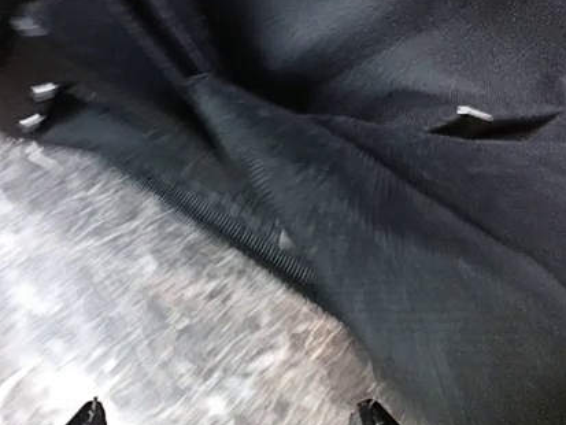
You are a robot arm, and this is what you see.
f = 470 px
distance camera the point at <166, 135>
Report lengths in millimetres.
121 millimetres
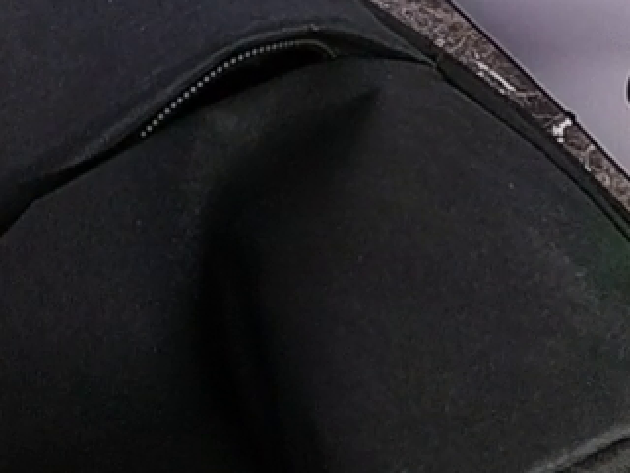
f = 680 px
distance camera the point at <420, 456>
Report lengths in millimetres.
88 millimetres
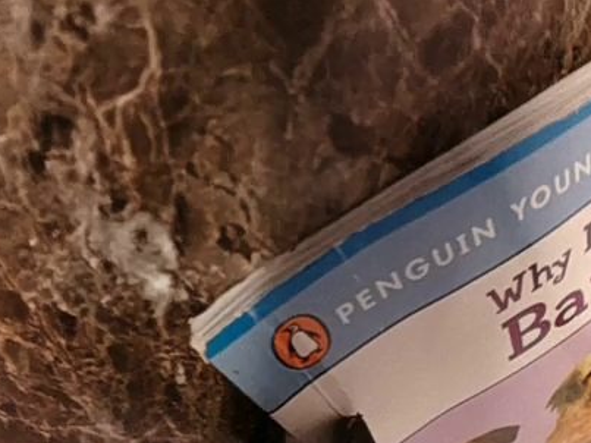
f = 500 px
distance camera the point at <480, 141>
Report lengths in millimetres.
77 millimetres
